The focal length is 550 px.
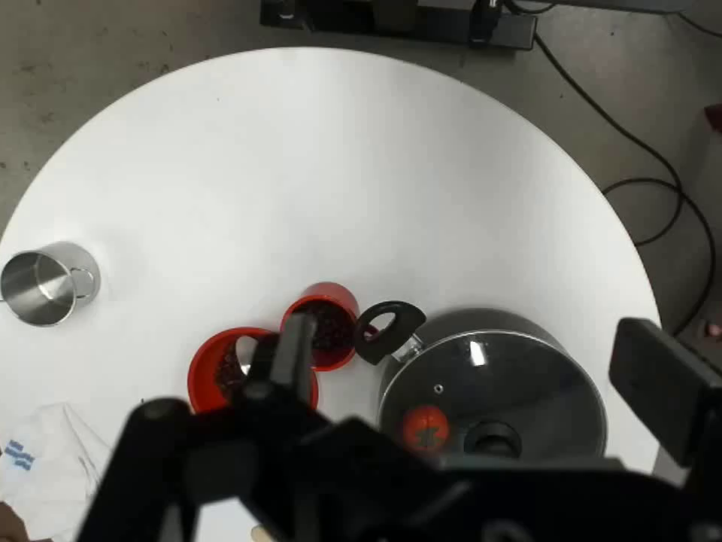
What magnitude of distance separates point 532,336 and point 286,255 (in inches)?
12.03

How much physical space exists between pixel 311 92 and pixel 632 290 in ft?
1.463

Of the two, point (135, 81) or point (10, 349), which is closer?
point (10, 349)

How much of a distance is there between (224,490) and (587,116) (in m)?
1.490

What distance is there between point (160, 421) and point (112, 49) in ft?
5.263

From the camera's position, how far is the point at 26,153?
1.548 meters

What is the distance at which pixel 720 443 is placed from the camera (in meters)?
0.096

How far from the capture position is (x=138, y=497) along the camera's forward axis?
0.085m

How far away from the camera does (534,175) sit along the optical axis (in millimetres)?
640

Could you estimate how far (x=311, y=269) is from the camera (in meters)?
0.689

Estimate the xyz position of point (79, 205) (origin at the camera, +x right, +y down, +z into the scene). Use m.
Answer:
(-0.355, -0.082, 0.693)

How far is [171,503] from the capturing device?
0.084 m

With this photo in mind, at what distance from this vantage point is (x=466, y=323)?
2.062ft

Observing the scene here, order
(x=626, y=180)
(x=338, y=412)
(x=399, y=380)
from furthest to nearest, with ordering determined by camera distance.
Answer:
1. (x=626, y=180)
2. (x=338, y=412)
3. (x=399, y=380)

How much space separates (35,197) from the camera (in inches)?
27.35

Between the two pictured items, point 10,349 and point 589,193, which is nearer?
point 589,193

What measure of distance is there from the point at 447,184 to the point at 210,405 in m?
0.403

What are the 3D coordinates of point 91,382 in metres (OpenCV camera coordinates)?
(-0.372, 0.153, 0.759)

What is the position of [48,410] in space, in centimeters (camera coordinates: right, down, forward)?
(-43.5, 19.4, 76.5)

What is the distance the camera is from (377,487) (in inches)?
3.27

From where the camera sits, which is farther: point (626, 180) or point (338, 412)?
point (626, 180)

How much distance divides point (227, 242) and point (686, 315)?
4.409ft

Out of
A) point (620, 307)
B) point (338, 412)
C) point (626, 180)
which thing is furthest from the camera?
point (626, 180)
